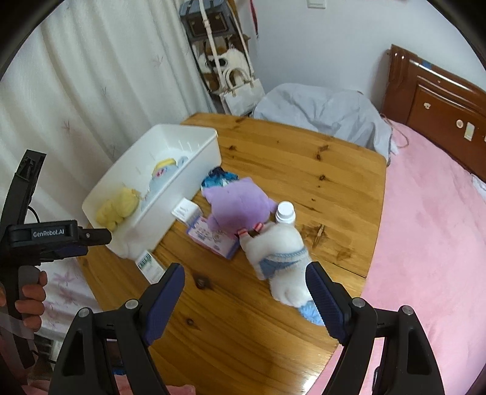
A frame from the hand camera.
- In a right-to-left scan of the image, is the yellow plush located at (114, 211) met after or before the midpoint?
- after
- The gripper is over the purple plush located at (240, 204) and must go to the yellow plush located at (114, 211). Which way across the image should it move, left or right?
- left
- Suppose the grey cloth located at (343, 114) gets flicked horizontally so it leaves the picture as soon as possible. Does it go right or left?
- right
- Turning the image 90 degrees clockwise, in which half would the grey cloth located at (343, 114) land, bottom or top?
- bottom
